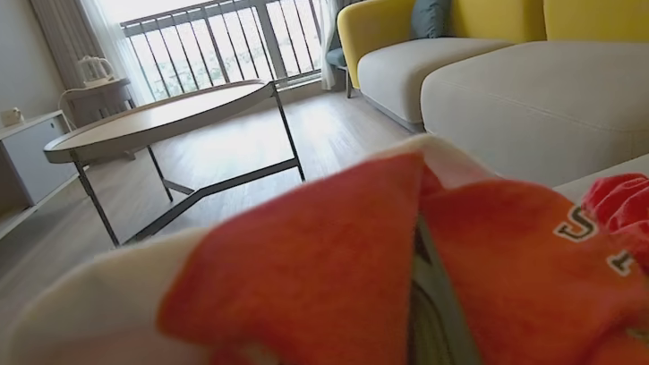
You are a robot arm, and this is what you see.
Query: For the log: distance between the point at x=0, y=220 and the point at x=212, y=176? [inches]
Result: 33.4 in
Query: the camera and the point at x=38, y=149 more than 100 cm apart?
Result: yes
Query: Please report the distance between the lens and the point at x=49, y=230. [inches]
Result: I'd say 90.6 in.
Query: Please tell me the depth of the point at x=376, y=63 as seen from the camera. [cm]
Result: It's roughly 225.9 cm from the lens.
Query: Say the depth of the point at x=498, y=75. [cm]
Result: About 118.7 cm.
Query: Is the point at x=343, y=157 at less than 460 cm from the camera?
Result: yes
